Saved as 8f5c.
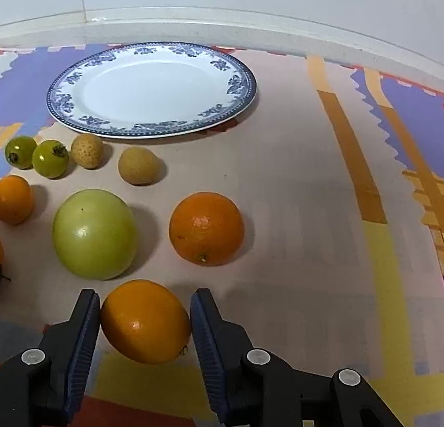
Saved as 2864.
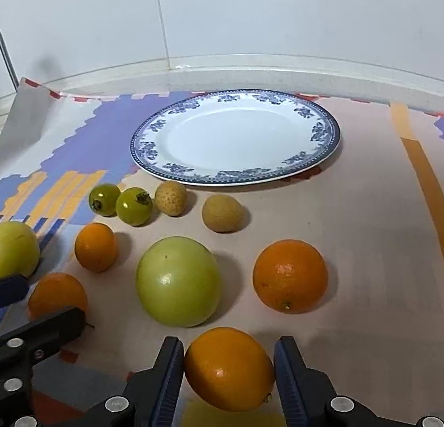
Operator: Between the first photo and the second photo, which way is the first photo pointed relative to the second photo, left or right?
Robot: right
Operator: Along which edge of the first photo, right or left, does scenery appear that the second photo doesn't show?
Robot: right
